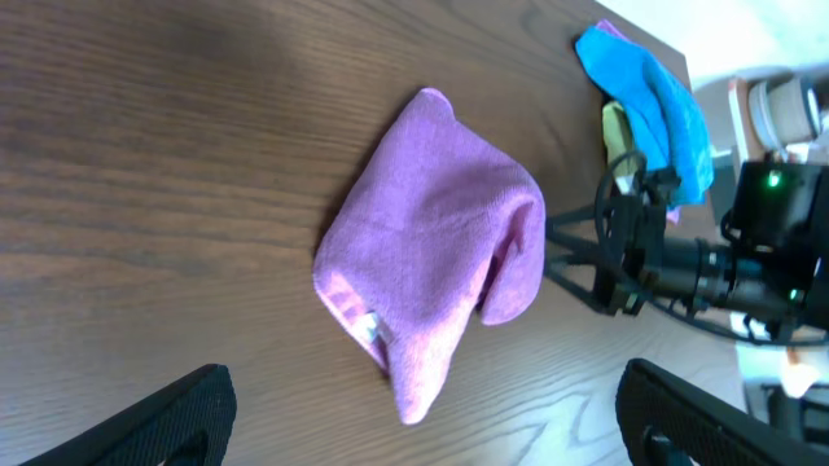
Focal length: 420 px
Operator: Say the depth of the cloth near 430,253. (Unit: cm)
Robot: 28.4 centimetres
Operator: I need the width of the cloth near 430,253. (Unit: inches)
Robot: 6.9 inches
